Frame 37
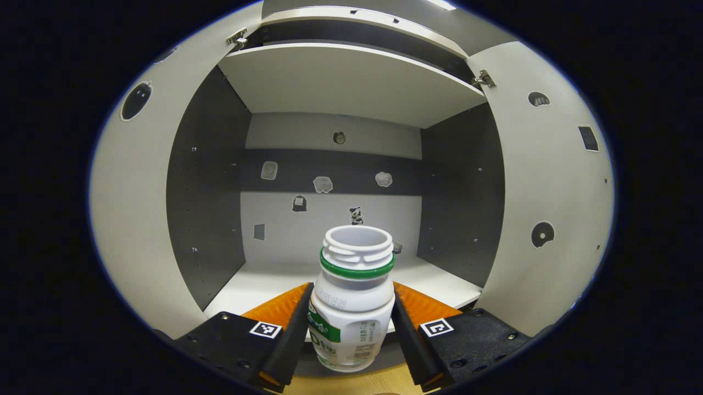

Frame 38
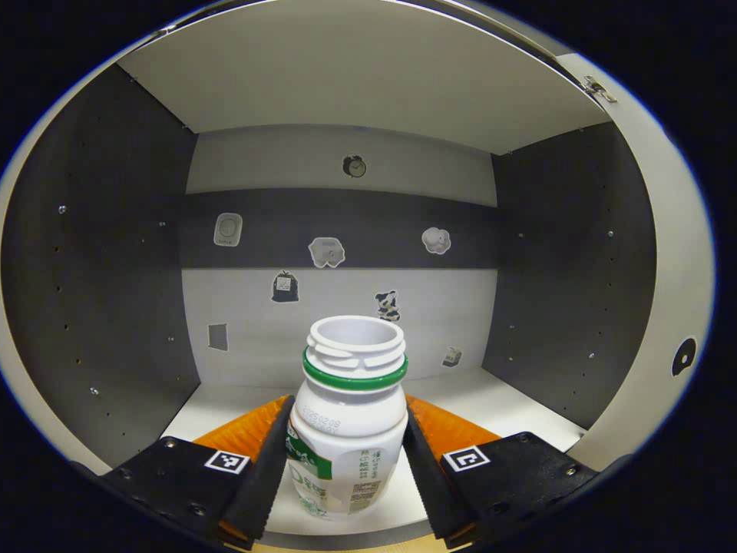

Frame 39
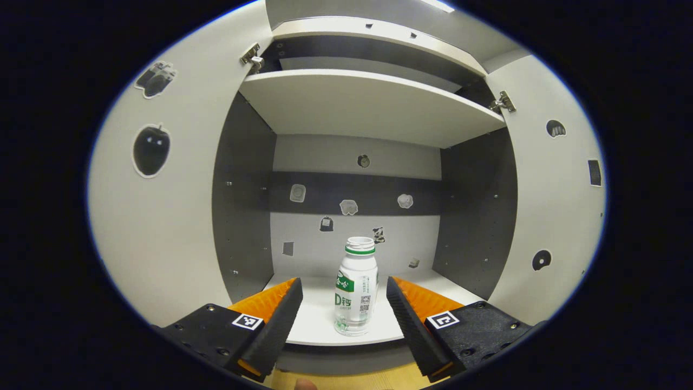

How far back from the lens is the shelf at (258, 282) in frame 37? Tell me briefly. Estimated at 11.6 inches.
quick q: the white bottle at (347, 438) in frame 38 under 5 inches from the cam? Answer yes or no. yes
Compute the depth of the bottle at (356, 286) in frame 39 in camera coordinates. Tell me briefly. 7.5 inches or so.
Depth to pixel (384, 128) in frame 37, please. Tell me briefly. It's roughly 18.1 inches from the lens.
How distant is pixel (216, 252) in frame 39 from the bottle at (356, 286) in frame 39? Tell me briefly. roughly 7.6 inches
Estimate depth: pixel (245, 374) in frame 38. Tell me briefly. The camera is 12.2 inches from pixel (245, 374) in frame 38.
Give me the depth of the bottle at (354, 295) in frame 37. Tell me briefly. Somewhere near 2.9 inches.
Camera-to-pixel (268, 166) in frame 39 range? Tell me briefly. Depth: 15.7 inches.
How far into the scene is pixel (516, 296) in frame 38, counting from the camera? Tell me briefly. I'd estimate 13.4 inches.
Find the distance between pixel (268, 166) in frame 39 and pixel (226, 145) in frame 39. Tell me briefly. approx 8.0 inches
